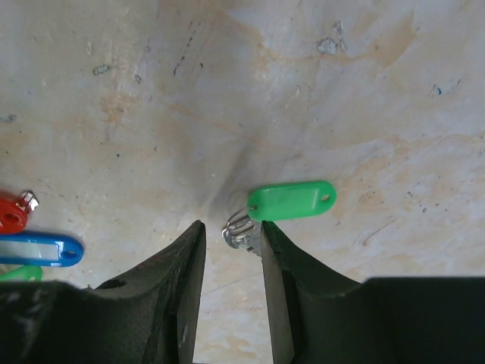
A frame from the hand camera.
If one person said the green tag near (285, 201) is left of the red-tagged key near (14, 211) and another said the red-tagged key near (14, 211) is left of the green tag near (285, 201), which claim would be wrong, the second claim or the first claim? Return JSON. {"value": "the first claim"}
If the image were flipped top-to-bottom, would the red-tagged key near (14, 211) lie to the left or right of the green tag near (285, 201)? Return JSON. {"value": "left"}
